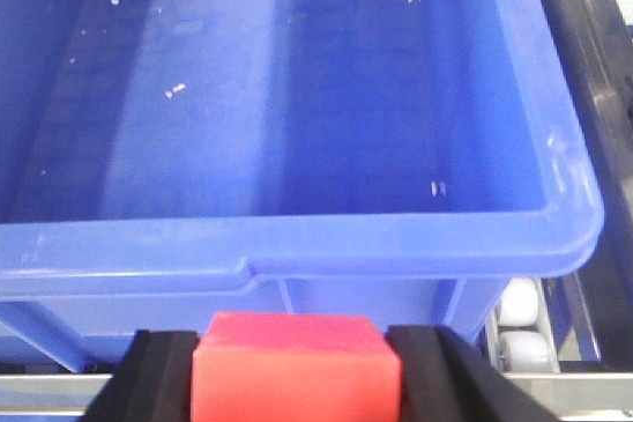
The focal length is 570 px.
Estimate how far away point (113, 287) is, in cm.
20.0
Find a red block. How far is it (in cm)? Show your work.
Position in the image: (293, 411)
Opposite edges: (191, 410), (400, 410)
Size in the image = 400 - 191 = 209 px
Real size: about 3.4 cm
Distance from the camera = focal length * real size / size in the image = 570 * 3.4 / 209 = 9.3 cm
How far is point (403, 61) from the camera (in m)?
0.466
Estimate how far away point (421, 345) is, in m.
0.103
